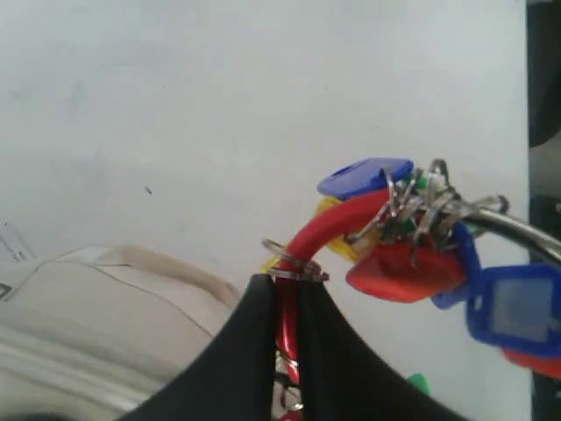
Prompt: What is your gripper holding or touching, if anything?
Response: It seems to be a curved red piece.

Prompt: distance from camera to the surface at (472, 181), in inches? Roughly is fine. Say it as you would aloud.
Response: fifteen inches

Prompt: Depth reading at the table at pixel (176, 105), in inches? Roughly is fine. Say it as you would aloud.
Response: fifteen inches

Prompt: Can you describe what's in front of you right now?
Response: I'm looking down at a pale, whitish surface with a smooth beige item lying at the lower left. On the right there's a cluster of colourful plastic pieces in red, blue and yellow, linked with metal rings, next to a curved red piece. My dark gripper fingers reach in from the bottom edge.

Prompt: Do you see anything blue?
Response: Yes, there are blue plastic pieces on the right.

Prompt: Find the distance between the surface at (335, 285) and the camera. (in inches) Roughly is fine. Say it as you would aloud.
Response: fourteen inches

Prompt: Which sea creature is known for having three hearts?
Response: The octopus is known for having three hearts.

